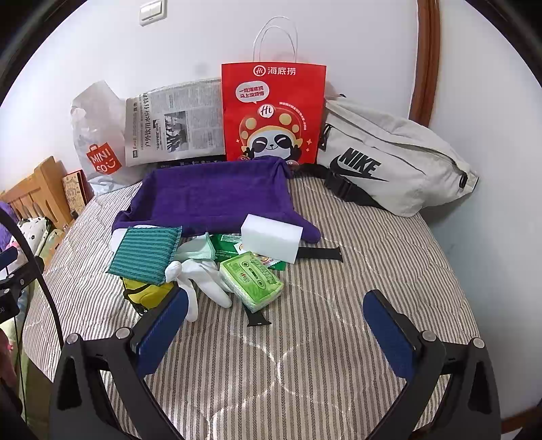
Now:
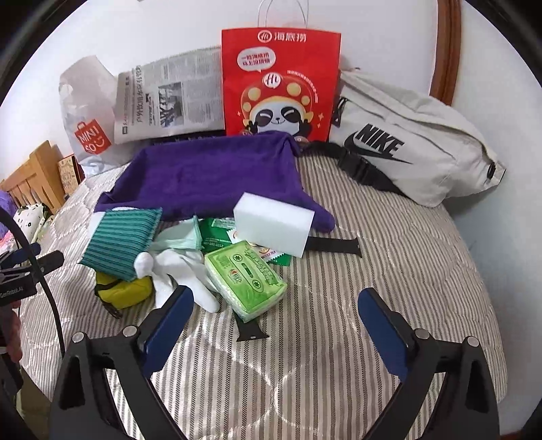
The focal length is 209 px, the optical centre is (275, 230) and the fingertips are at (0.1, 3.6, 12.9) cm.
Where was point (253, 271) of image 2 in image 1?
[257, 274]
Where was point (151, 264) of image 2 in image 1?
[180, 270]
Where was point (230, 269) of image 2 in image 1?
[240, 272]
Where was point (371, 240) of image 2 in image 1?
[351, 248]
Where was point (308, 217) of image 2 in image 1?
[298, 232]
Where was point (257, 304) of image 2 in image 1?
[262, 297]
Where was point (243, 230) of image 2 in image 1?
[247, 244]
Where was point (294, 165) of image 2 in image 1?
[286, 187]
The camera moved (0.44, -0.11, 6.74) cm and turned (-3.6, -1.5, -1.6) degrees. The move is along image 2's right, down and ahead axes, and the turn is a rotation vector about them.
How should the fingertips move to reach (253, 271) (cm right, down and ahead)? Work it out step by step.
In image 1: (257, 274)
Lens distortion: small
With the camera's turn undone = (257, 274) rotated by (3.6, 1.5, 1.6) degrees = (262, 260)
Parallax in y = 260 - 271 = -11 px
Pixels from centre = 260 - 230 = 30 px
Depth = (focal length × move down - pixels from centre × move ahead) / parallax = (209 × (-0.11) - 30 × 6.74) / (-11) = (-22.99 - 202.2) / (-11) = -225.19 / (-11) = 20.5 cm
Right of the camera = (x - centre x) × depth / focal length = (253 - 275) × 20.5 / 209 = -2.2 cm
Down from the camera = (y - centre y) × depth / focal length = (271 - 230) × 20.5 / 209 = 4.0 cm
Offset = (right, down, depth) - fingertips = (-2.2, 4.0, 20.5) - (0.1, 3.6, 12.9) = (-2.3, 0.4, 7.6) cm
Between the fingers? no
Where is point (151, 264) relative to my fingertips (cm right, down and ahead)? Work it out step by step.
In image 1: (180, 270)
Lens distortion: too large to triangulate
Depth ≈ 18.5 cm
Right of the camera ≈ -12.7 cm
Down from the camera ≈ 3.5 cm
Offset = (right, down, depth) - fingertips = (-12.7, 3.5, 18.5) - (0.1, 3.6, 12.9) = (-12.8, -0.1, 5.6) cm
Between the fingers? no
